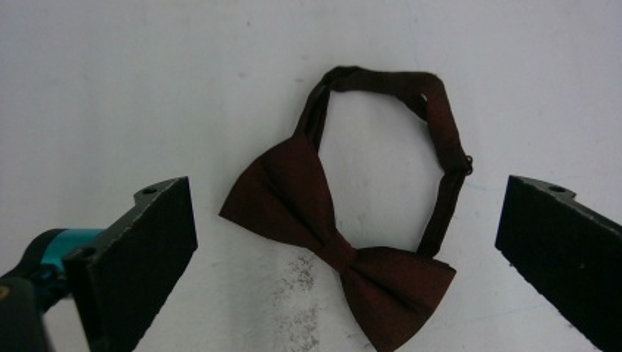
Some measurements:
closest to cam between the point at column 417, row 276 and the point at column 351, row 123? -> point at column 417, row 276
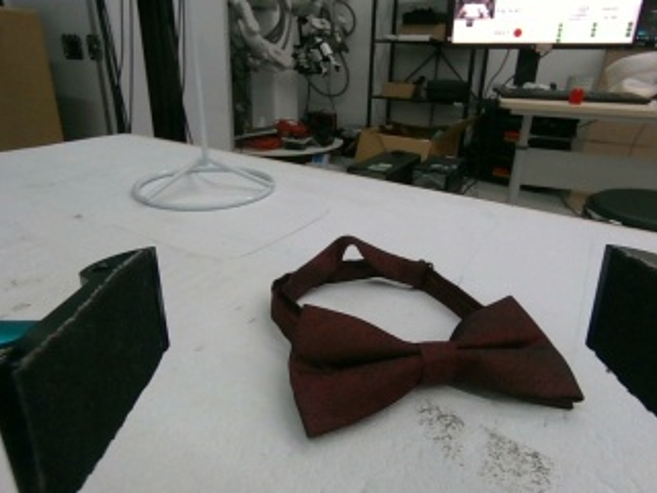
closest to cam between the point at column 81, row 251 and the point at column 249, row 54? -> point at column 81, row 251
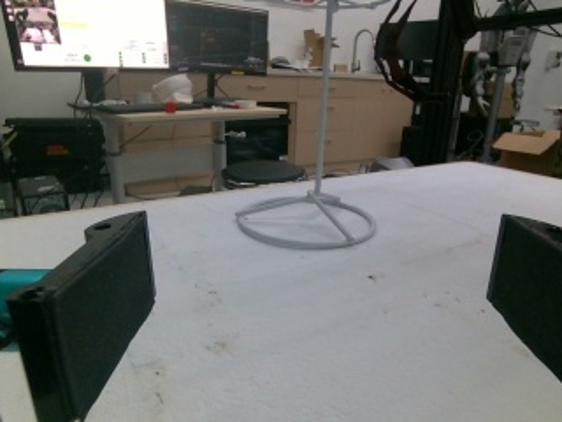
closest to cam between the point at column 494, row 76 and the point at column 164, row 285? -> point at column 164, row 285
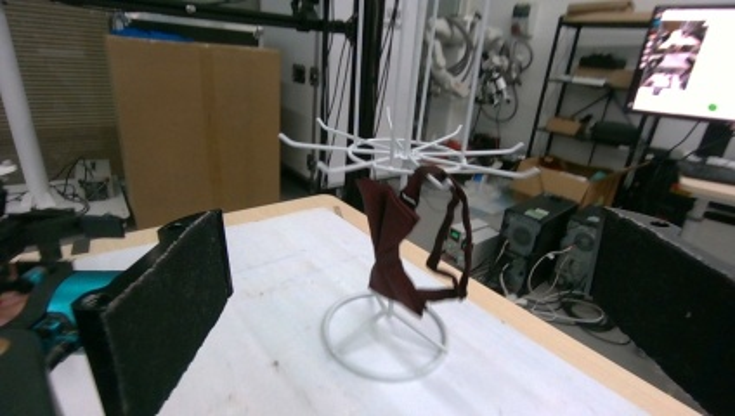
closest to cam between the point at column 475, row 210 and the point at column 552, row 23? -> point at column 475, row 210
